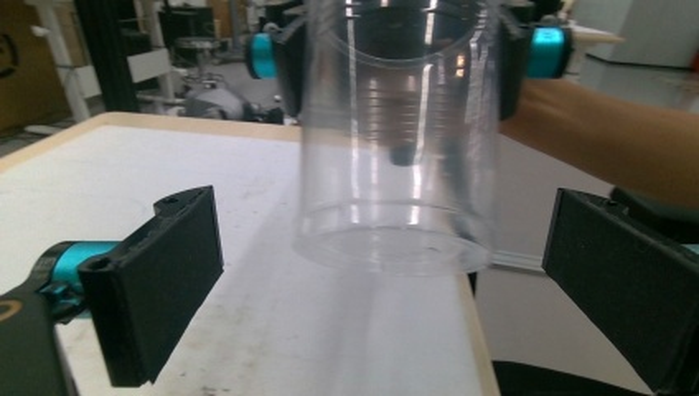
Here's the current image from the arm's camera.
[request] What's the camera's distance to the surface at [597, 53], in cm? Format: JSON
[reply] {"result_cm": 496.8}
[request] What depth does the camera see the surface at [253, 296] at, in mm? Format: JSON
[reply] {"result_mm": 275}
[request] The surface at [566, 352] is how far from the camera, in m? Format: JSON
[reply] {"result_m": 0.980}
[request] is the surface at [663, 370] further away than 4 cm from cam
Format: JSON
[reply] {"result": true}
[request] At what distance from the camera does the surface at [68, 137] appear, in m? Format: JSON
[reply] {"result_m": 0.502}
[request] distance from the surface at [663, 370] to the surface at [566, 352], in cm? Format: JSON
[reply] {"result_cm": 113.5}
